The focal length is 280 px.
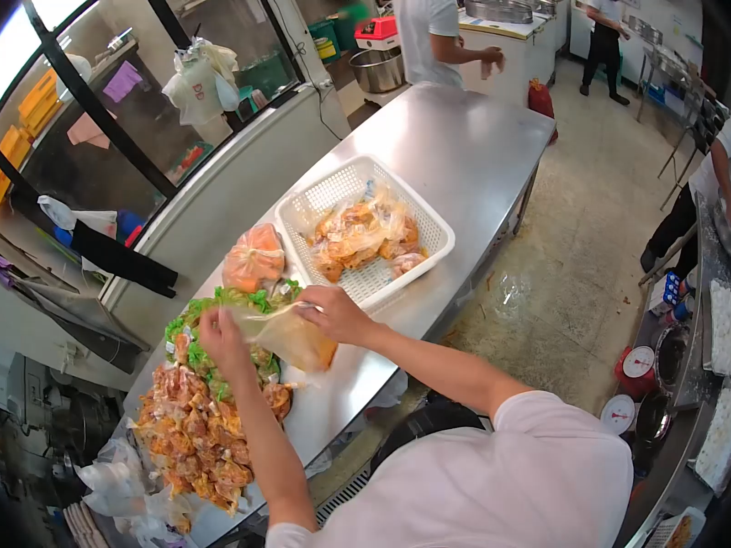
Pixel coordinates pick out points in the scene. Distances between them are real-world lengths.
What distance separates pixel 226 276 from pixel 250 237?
0.483 ft

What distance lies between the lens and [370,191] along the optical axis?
870 millimetres

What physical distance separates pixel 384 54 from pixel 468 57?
4.979 feet

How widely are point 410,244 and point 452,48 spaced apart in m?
0.976

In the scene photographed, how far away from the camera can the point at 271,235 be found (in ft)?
2.735

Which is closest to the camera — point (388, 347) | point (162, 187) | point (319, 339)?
point (388, 347)

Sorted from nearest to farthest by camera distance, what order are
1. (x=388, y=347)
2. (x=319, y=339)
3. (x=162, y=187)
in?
1. (x=388, y=347)
2. (x=319, y=339)
3. (x=162, y=187)

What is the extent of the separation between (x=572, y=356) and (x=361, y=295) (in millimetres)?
1337

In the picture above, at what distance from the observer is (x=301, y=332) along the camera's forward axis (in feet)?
1.485

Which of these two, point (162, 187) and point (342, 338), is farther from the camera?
point (162, 187)

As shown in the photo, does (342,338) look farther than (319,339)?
No

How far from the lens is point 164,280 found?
123.4cm

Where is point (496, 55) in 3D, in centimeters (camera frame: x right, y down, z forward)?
(64.9, -106.2, 94.3)

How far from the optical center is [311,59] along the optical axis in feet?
3.866

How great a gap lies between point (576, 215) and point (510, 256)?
62.7cm

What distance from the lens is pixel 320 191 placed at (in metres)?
0.845

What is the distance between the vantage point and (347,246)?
0.709 meters

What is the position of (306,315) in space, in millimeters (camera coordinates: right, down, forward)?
(-91, 64, 421)

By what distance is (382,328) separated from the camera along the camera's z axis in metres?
0.410

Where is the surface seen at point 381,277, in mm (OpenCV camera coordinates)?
(43, 9, 727)

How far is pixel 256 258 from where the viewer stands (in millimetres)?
787

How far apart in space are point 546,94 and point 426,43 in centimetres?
123.4
